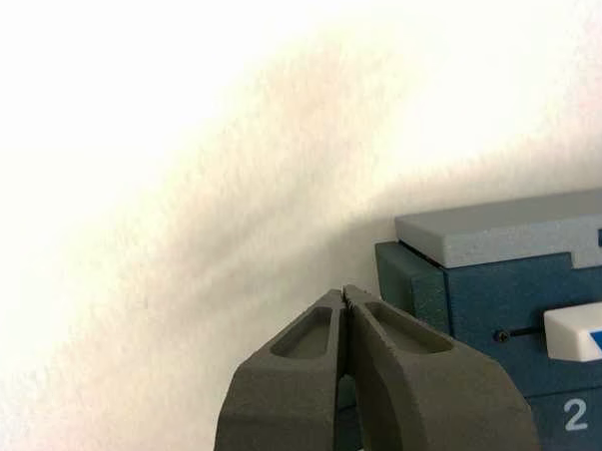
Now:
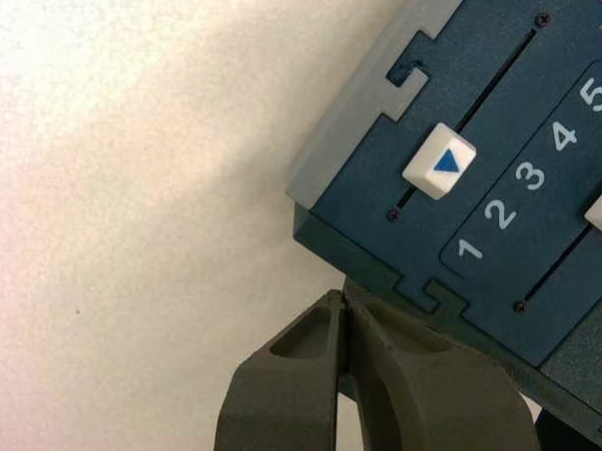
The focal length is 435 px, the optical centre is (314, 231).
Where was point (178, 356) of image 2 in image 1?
out of view
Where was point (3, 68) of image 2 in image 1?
out of view
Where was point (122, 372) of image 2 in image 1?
out of view
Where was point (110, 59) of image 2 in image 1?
out of view
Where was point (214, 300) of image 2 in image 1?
out of view
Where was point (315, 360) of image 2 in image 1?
on the gripper
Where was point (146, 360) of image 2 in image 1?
out of view
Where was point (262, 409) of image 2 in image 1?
on the gripper
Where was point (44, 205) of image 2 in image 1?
out of view
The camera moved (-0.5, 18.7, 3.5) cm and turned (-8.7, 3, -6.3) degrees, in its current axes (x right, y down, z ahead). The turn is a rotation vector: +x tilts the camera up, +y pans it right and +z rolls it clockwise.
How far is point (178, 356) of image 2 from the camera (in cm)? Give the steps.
In image 1: out of view, so can't triangulate
Depth ≈ 24.0 cm
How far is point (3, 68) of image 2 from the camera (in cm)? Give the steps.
In image 1: out of view, so can't triangulate
Depth ≈ 20.0 cm
